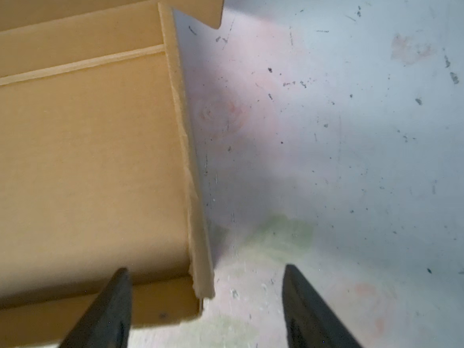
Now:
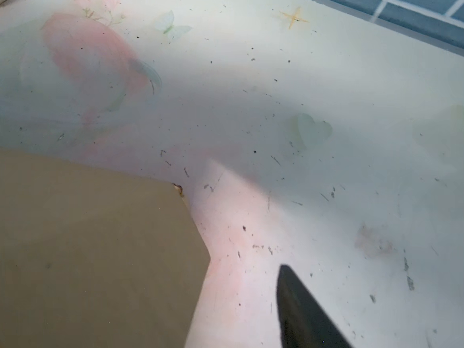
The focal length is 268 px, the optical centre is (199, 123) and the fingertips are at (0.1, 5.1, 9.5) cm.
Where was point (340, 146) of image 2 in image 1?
out of view
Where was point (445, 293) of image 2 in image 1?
out of view
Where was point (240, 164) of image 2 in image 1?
[251, 6]
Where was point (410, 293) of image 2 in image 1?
[455, 86]
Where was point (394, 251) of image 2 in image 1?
[433, 52]
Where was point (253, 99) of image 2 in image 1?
out of view
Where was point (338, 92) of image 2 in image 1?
out of view
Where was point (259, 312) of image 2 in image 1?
[303, 144]
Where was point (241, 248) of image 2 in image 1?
[271, 89]
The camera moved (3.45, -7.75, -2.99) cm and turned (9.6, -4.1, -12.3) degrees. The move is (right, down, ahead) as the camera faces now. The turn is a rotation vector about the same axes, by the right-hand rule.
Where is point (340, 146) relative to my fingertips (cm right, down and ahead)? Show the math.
Match in image 1: out of view, so can't triangulate
Estimated depth ~ 26.7 cm
Right of the camera ~ 14.0 cm
Down from the camera ~ 2.0 cm
From the fingertips = (right, down, depth) - fingertips = (14.0, 2.0, 26.7) - (0.1, 5.1, 9.5) = (13.9, -3.1, 17.2) cm
Between the fingers? no
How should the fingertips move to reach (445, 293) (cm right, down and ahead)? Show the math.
Match in image 1: out of view, so can't triangulate
Estimated depth ~ 21.4 cm
Right of the camera ~ 19.7 cm
Down from the camera ~ 12.7 cm
From the fingertips = (right, down, depth) - fingertips = (19.7, 12.7, 21.4) - (0.1, 5.1, 9.5) = (19.6, 7.6, 11.9) cm
Between the fingers? no
